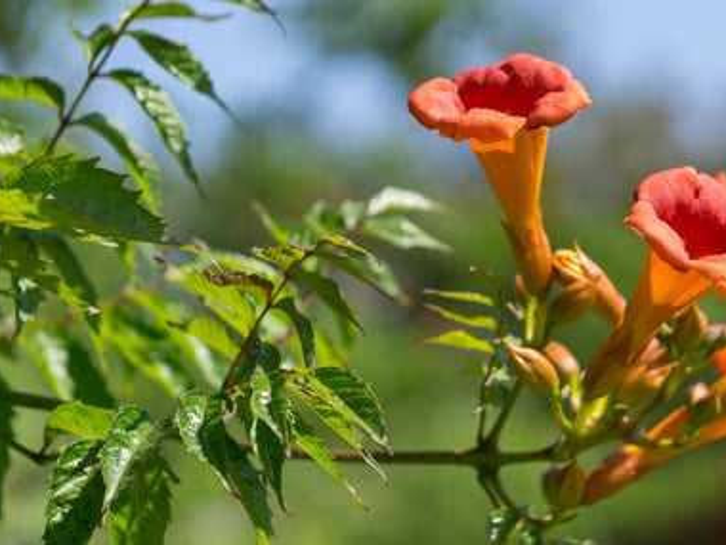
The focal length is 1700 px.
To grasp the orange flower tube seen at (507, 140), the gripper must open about 5 cm.
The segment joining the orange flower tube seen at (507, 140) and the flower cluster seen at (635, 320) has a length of 7 cm.
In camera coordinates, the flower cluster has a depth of 51 cm.
